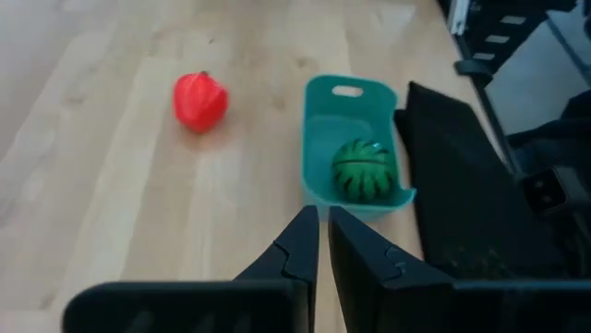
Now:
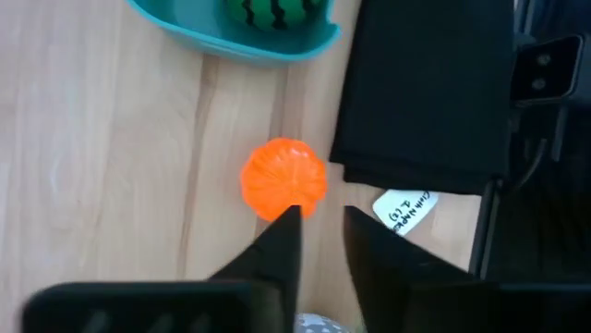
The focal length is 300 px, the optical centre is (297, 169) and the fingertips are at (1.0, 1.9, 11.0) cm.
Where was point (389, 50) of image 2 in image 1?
[439, 199]
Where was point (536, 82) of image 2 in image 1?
[544, 199]
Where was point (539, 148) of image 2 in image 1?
[577, 241]
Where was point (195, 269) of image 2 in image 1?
out of view
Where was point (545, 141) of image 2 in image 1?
[578, 236]
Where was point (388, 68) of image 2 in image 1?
[443, 209]
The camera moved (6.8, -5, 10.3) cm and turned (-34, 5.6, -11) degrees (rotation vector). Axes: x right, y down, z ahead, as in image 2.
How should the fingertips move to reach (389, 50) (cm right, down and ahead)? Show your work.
Match in image 1: (439, 199)
Lens distortion: small
Corrected for the turn = (439, 199) rotated by (34, -5.6, 11) degrees = (425, 39)
Parallax in x = 425 - 389 = 36 px
Pixels from centre = 425 - 297 = 128 px
Depth = (focal length * move right - pixels from centre * move ahead) / parallax = (300 * 6.8 - 128 * 10.3) / 36 = (2040 - 1318.4) / 36 = 721.6 / 36 = 20.0 cm
Right of the camera = (x - centre x) * depth / focal length = (389 - 297) * 20.0 / 300 = 6.1 cm
Down from the camera = (y - centre y) * depth / focal length = (50 - 169) * 20.0 / 300 = -7.9 cm
Offset = (right, down, depth) - fingertips = (6.1, -7.9, 20.0) - (1.0, 1.9, 11.0) = (5.1, -9.8, 9.0) cm
Is that point where the fingertips would close? no
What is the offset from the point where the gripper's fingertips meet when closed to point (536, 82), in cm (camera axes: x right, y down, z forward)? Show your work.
Match in image 1: (544, 199)
Lens distortion: small, but the shift is too small to rely on once the turn is undone
Estimated depth: about 20.9 cm
Right of the camera: about 16.9 cm
Down from the camera: about -6.1 cm
Offset = (right, down, depth) - fingertips = (16.9, -6.1, 20.9) - (1.0, 1.9, 11.0) = (15.9, -8.0, 9.9) cm
Is that point where the fingertips would close? no
